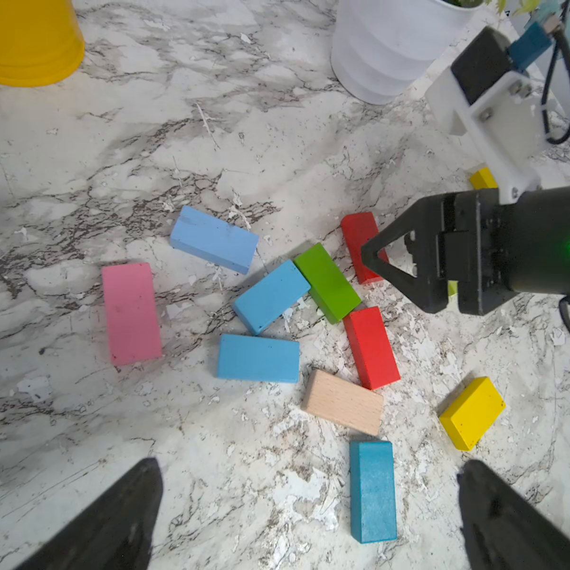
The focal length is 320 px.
Query: The pink block at <131, 314>: still ahead of the fingertips after they advance 30 centimetres in the direction they face?
Result: No.
Query: How far in the gripper's pointing direction does the teal block at <373, 490> lie beyond the fingertips, in centimetres? Roughly is fine. Spell it out.
Result: Eight centimetres.
Query: In which direction and by how much should the end effector translate sideways to align with the pink block at <131, 314>, in centimetres? Roughly is fine. Spell it out.
Result: Left eleven centimetres.
